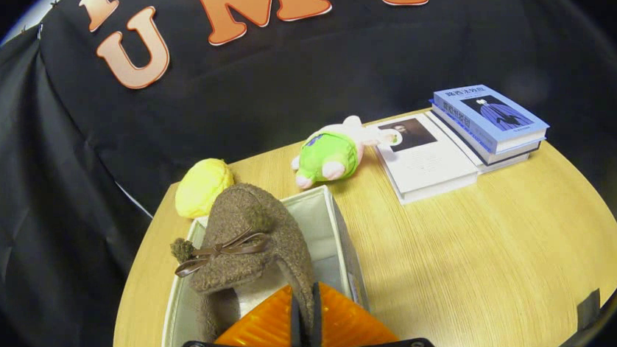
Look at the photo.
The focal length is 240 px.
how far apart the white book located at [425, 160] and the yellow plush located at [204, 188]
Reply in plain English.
The distance is about 484 mm.
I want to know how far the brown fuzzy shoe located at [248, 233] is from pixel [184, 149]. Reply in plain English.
790 mm or so.
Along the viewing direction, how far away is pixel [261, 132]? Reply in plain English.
Approximately 778 mm.
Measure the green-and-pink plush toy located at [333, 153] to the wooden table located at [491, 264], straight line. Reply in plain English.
Just about 344 mm.
